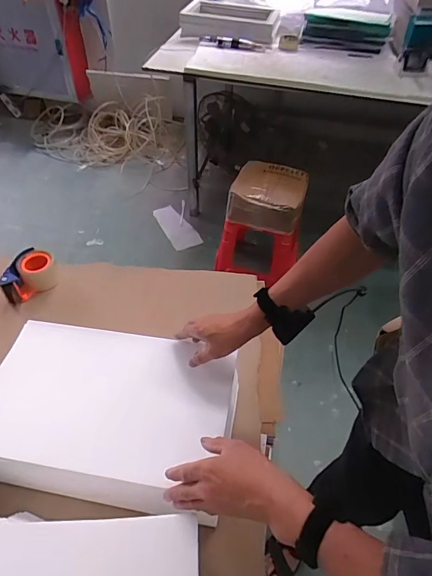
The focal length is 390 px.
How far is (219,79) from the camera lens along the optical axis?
5.440ft

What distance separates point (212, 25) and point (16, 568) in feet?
7.080

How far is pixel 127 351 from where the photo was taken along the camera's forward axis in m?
0.738

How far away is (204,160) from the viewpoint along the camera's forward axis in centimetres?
212.4

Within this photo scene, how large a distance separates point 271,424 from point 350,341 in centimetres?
110.5

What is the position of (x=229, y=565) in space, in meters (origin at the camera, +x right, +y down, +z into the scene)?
(0.021, 0.440, 0.612)

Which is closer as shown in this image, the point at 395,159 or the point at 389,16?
the point at 395,159

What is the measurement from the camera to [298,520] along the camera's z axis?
15.66 inches

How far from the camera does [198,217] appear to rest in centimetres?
239.1

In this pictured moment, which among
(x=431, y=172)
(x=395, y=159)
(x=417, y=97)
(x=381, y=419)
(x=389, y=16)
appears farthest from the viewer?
(x=389, y=16)

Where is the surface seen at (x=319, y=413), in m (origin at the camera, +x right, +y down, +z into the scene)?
(0.394, 0.481, 1.476)

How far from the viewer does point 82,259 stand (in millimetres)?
2205

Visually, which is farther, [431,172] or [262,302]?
[262,302]

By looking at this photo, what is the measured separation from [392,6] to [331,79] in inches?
20.77

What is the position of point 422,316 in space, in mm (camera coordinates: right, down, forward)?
(157, 22, 294)

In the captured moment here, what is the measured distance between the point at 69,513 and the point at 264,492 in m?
0.400

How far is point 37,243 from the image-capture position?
217.4 cm

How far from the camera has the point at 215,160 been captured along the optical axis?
2.317 meters

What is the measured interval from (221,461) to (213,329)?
8.19 inches

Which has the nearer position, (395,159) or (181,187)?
(395,159)

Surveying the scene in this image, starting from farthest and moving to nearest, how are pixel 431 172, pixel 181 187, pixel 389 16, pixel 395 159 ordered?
pixel 181 187
pixel 389 16
pixel 395 159
pixel 431 172

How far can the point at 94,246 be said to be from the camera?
224.0 cm

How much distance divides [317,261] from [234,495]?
311mm
